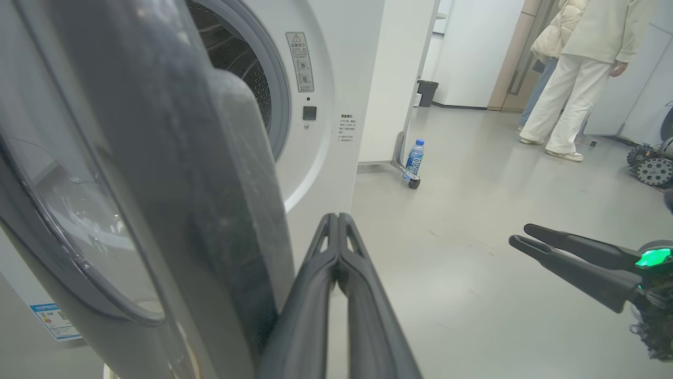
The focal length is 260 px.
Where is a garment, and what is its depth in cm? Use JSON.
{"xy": [578, 79], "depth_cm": 181.0}
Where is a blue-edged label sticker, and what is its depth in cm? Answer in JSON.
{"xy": [50, 315], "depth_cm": 38.9}
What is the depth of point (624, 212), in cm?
128.1
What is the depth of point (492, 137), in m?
2.22
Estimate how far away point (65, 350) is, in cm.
43.3
